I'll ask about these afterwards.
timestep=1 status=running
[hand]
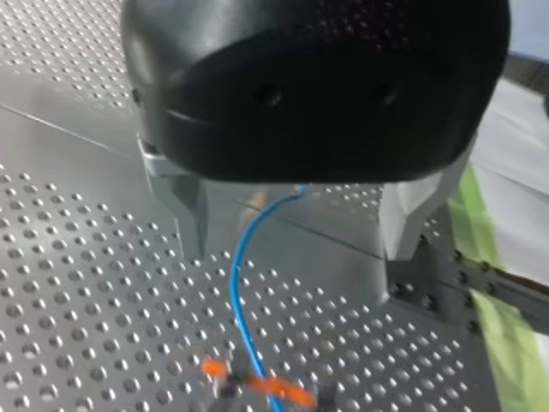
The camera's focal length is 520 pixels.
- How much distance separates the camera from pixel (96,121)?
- 46.7 centimetres
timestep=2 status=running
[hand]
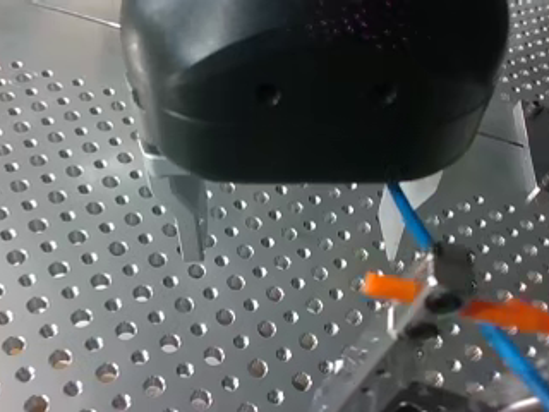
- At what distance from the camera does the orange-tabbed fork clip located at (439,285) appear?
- 6.3 centimetres
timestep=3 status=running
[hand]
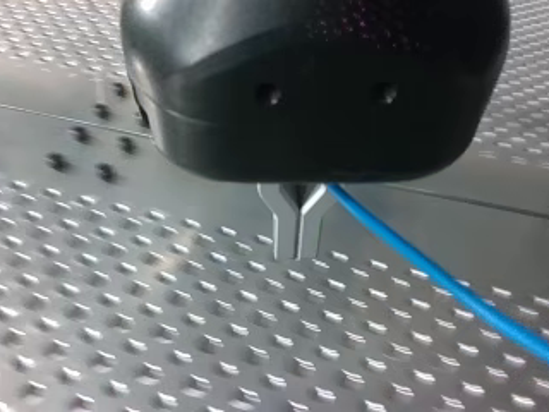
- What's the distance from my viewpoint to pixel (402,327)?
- 24.0 centimetres
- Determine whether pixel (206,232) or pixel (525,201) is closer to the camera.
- pixel (206,232)
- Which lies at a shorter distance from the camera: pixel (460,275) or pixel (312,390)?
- pixel (312,390)
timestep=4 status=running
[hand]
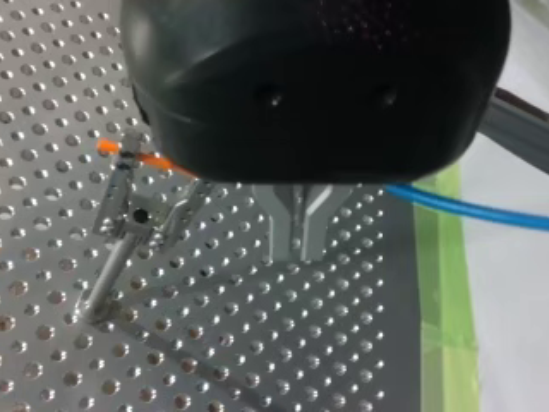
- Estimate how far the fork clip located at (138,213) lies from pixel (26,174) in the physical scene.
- 14.5 centimetres
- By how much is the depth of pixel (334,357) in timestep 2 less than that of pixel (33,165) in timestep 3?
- 6.6 centimetres
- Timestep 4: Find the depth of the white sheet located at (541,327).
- 43.9 centimetres
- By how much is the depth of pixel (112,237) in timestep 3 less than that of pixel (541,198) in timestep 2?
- 7.7 centimetres
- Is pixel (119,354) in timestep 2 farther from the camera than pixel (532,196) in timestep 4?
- no
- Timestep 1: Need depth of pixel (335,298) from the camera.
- 41.4 centimetres
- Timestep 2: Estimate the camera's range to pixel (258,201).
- 29.1 centimetres
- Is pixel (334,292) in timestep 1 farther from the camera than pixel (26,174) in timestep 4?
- yes
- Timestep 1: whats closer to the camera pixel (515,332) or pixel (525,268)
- pixel (515,332)
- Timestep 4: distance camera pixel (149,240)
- 19.8 centimetres
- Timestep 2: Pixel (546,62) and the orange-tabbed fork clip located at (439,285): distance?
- 47.4 centimetres
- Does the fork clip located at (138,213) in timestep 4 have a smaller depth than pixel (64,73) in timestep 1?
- yes
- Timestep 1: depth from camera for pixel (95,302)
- 32.9 centimetres
